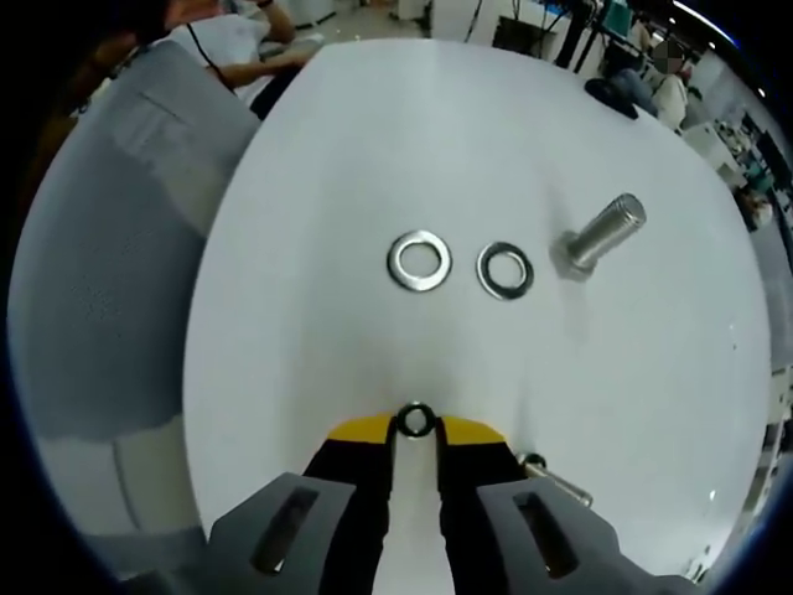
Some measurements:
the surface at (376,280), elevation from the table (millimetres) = 0
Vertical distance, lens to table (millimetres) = 133
